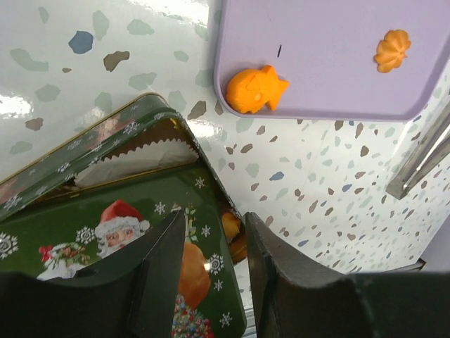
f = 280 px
Input: How far sideways must you move the gripper to be aligned with the lid seen at [57, 167]?
Output: Left 10.0 centimetres
Input: What's the horizontal offset of the tray seen at [328, 39] from the tool tip in this view?
Output: Right 10.2 centimetres
Input: how far forward must the claw go to be level with the fish-shaped orange cookie seen at [254, 88]
Output: 11.7 centimetres
Input: Does the direction the gripper faces take it within 1.7 centimetres of the fish-shaped orange cookie seen at [254, 88]? (Y/N)
Output: N
Input: In gripper-forward terms, how far away is the tray seen at [328, 39] from the tips?
Output: 18.0 centimetres
